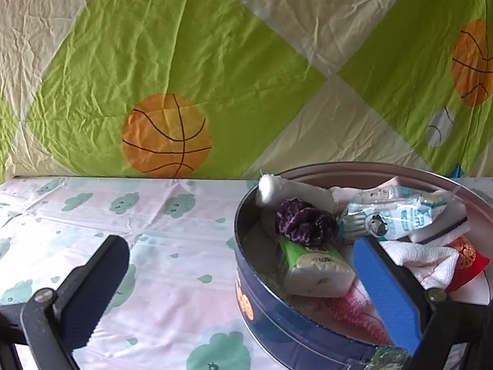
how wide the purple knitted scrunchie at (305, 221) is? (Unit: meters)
Around 0.032 meters.

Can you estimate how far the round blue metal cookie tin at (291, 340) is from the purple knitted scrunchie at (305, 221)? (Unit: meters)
Around 0.094 meters.

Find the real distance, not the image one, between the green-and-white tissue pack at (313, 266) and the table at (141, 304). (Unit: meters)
Around 0.151 meters.

